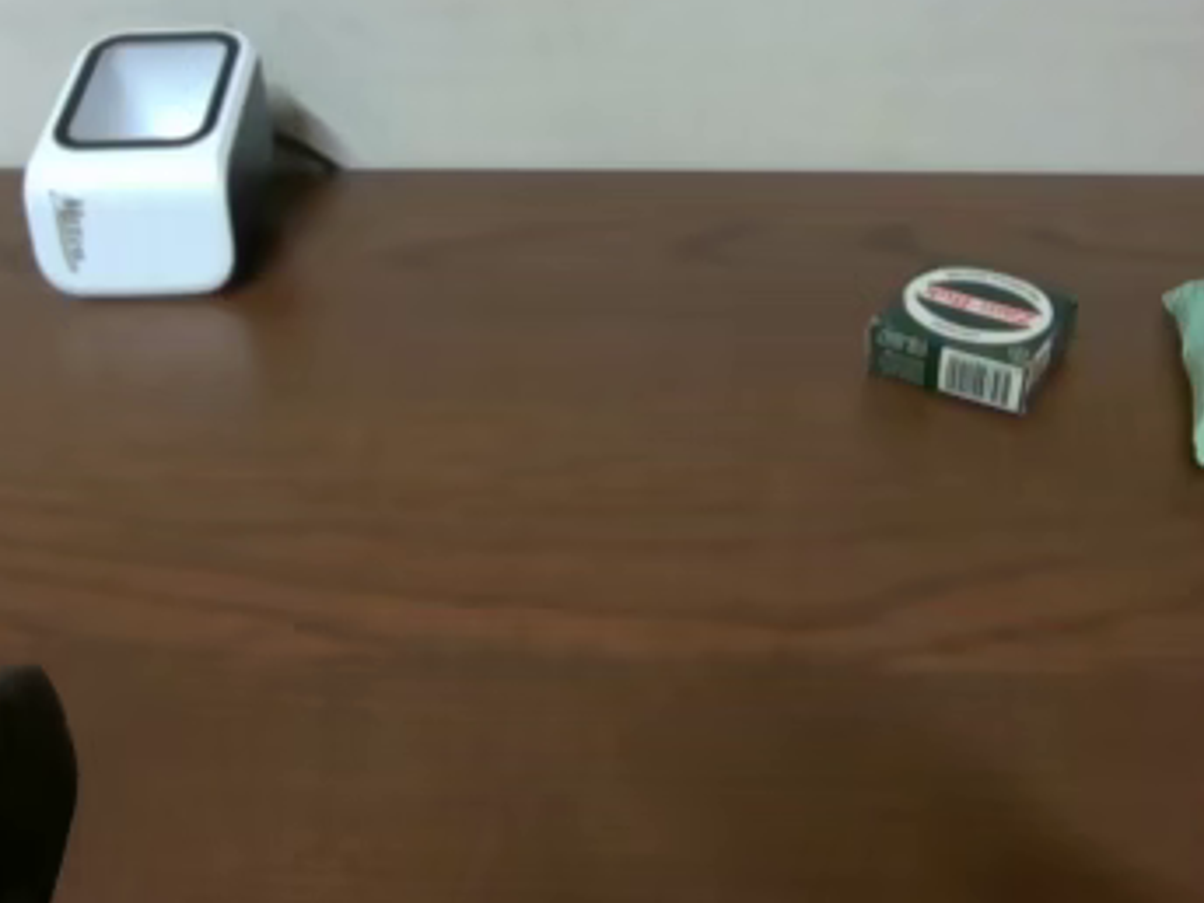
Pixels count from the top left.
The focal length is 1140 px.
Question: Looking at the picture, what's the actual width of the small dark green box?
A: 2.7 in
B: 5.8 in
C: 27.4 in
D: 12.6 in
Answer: A

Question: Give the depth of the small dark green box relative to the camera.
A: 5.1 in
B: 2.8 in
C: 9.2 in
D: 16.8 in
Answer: D

